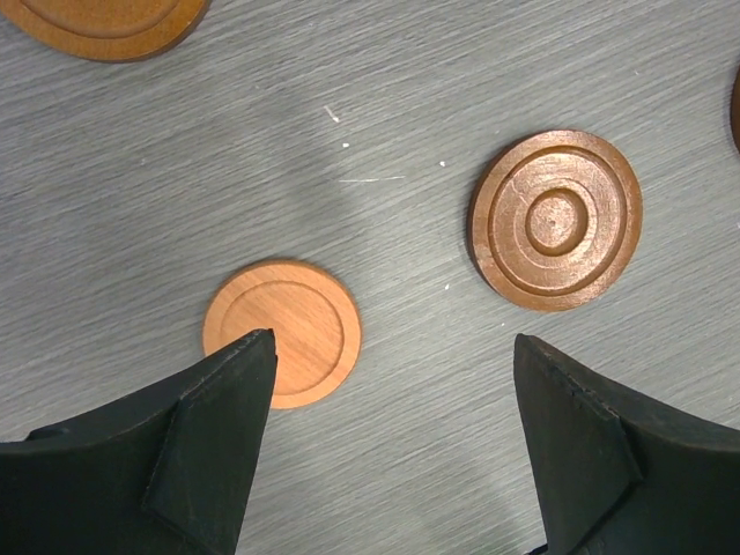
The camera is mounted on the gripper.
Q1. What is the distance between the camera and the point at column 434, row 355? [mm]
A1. About 313 millimeters

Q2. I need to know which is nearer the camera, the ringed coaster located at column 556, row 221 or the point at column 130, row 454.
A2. The point at column 130, row 454

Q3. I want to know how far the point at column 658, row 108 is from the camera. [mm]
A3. About 292 millimeters

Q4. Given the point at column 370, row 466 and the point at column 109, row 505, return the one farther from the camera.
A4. The point at column 370, row 466

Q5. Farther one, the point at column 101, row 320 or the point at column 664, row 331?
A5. The point at column 664, row 331

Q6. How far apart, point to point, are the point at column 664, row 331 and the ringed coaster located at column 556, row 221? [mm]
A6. About 120 millimeters

